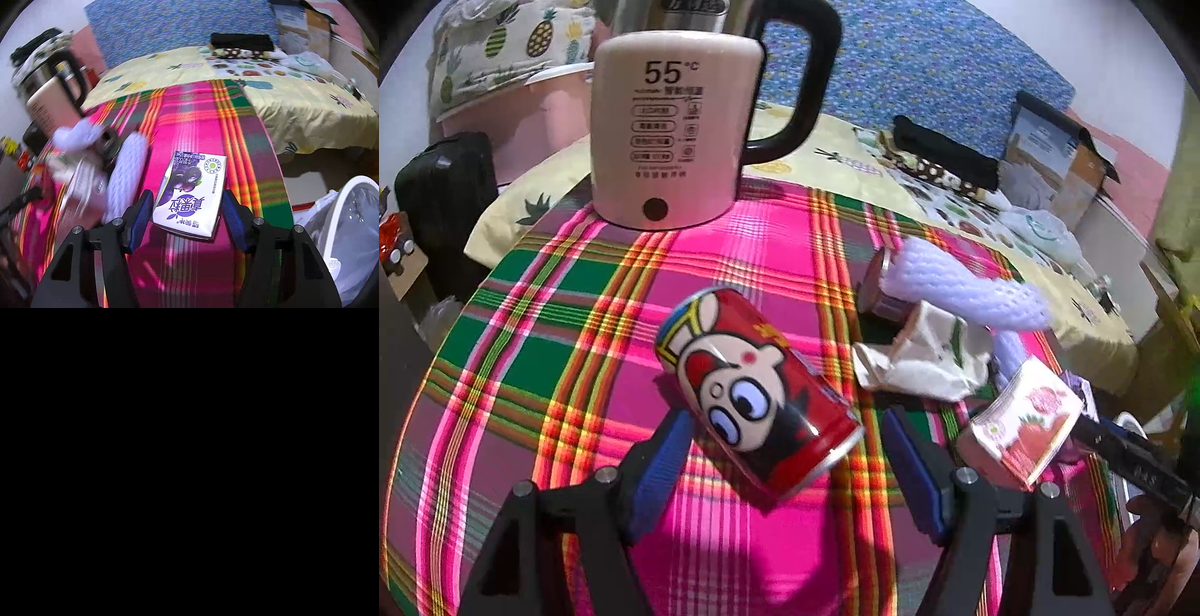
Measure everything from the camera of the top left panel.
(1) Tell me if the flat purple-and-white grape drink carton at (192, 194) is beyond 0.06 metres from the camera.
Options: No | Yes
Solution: Yes
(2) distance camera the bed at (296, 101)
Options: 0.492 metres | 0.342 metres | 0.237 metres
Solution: 0.342 metres
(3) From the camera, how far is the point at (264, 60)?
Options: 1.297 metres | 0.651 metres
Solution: 0.651 metres
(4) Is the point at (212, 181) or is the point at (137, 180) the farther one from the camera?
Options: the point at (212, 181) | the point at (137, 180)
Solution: the point at (137, 180)
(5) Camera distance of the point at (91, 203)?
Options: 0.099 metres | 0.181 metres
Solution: 0.099 metres
